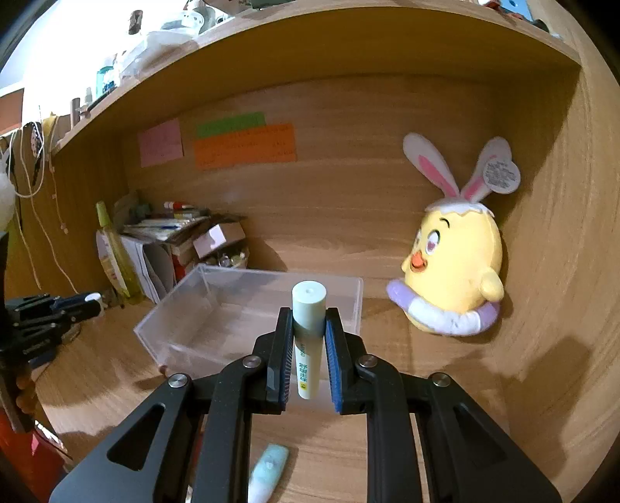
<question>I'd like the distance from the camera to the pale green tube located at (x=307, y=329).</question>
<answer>110 millimeters</answer>
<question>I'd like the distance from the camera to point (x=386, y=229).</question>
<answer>380 millimeters</answer>
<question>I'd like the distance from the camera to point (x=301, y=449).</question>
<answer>180 millimeters</answer>
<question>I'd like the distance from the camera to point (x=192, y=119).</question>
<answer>367 millimeters</answer>
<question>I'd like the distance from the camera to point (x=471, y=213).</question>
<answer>225 millimeters</answer>
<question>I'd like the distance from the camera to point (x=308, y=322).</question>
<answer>107 millimeters</answer>
